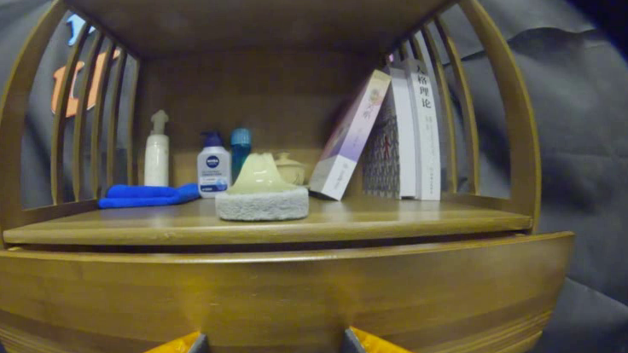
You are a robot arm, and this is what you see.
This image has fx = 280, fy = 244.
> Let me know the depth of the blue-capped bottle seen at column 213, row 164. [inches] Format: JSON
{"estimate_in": 18.6}
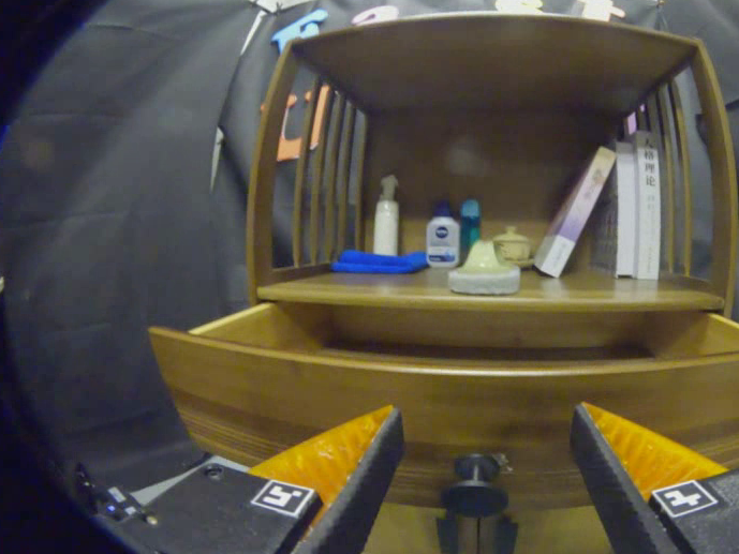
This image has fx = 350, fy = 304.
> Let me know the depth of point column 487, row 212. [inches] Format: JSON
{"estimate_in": 25.1}
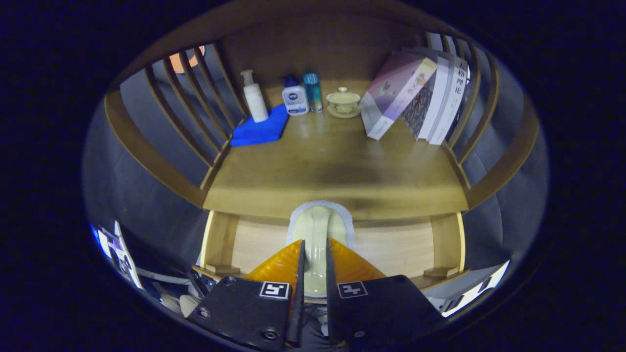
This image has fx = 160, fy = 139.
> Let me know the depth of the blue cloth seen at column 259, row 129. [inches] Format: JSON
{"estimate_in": 13.9}
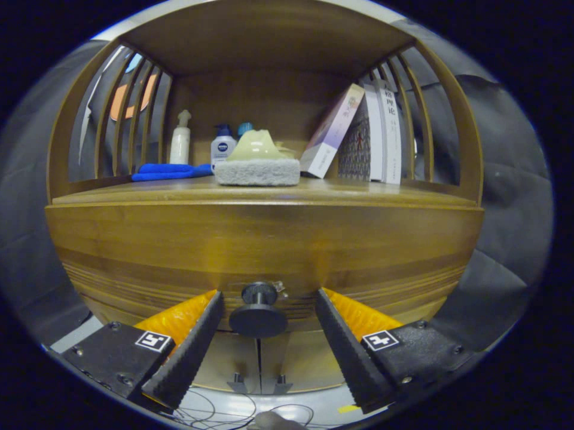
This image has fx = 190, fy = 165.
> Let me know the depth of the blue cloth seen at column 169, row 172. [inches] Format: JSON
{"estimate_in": 11.9}
